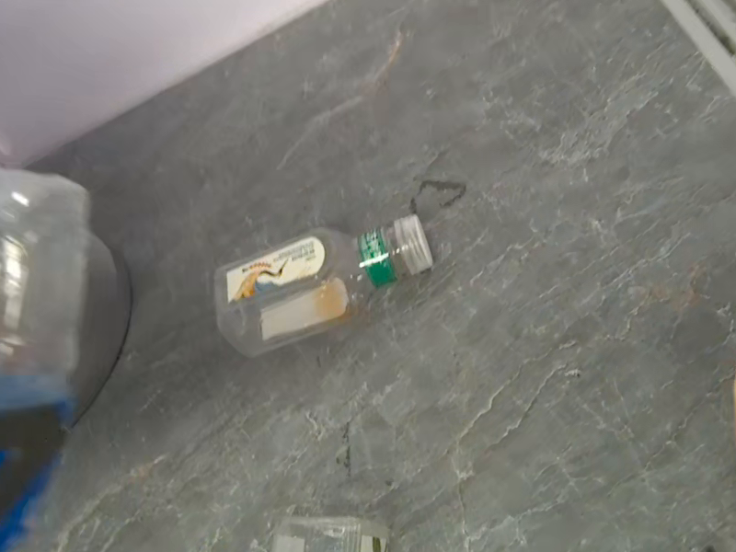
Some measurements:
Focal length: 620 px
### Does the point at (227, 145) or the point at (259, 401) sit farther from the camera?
The point at (227, 145)

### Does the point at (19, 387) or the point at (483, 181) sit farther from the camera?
The point at (483, 181)

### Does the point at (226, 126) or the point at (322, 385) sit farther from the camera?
The point at (226, 126)

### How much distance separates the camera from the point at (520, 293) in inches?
About 17.3 inches

